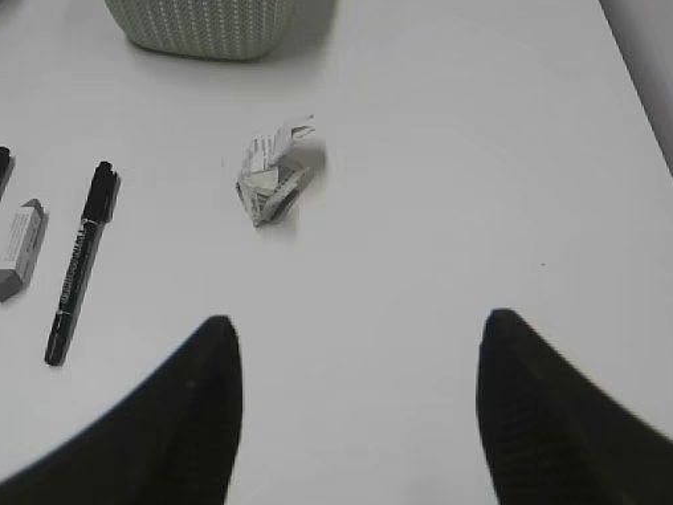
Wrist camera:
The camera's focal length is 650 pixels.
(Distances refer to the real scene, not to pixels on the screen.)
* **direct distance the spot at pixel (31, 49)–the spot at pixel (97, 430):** 49.3 cm.
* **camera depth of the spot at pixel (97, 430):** 8.3 cm.
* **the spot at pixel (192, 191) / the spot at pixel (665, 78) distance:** 37.4 cm.
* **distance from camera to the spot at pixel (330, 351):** 36.9 cm.
